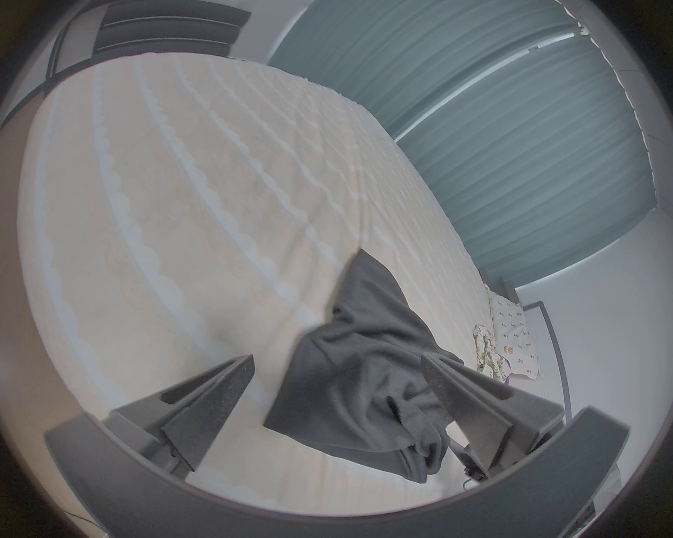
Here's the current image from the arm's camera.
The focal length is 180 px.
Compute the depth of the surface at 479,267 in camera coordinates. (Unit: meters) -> Approx. 1.500 m.
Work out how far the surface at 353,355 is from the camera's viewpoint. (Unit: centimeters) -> Approx. 14.4 cm.
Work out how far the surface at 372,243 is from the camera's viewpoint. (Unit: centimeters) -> Approx. 28.8 cm.
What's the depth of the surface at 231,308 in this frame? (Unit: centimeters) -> Approx. 12.5 cm.
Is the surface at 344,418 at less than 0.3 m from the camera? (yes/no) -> Yes.
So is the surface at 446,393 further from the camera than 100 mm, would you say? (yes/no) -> No.
